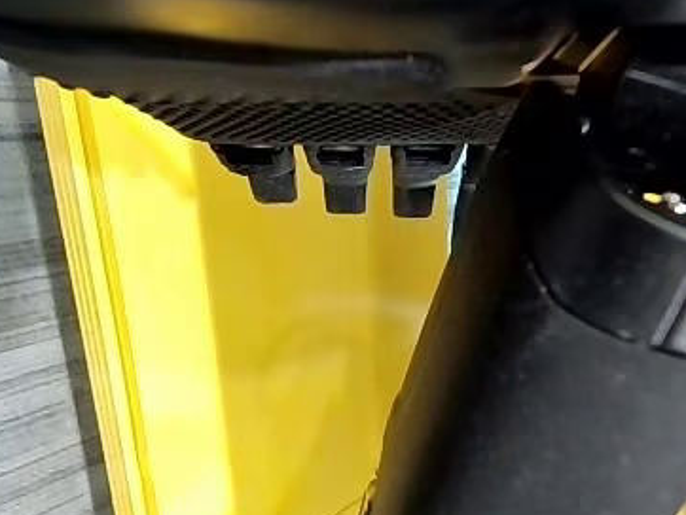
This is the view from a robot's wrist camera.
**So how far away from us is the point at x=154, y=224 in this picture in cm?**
About 48.3 cm from the camera.

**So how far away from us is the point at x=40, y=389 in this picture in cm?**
About 64.6 cm from the camera.

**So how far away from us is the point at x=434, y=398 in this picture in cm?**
About 7.1 cm from the camera.

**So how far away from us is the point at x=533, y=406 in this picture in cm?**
About 6.1 cm from the camera.

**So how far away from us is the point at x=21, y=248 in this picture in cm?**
About 61.6 cm from the camera.

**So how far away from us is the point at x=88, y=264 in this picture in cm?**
About 46.1 cm from the camera.

